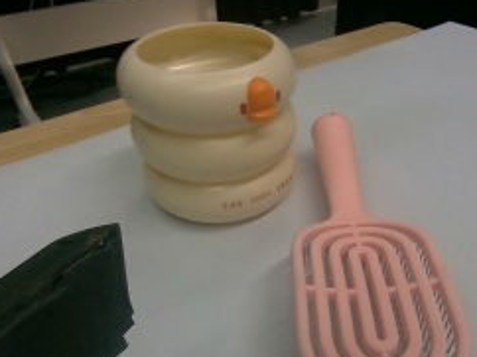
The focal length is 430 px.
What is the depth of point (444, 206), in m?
0.295
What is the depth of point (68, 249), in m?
0.077
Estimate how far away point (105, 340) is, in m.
0.079
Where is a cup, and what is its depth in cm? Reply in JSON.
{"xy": [207, 119], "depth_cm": 22.2}
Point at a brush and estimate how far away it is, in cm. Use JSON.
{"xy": [377, 326], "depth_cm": 18.9}
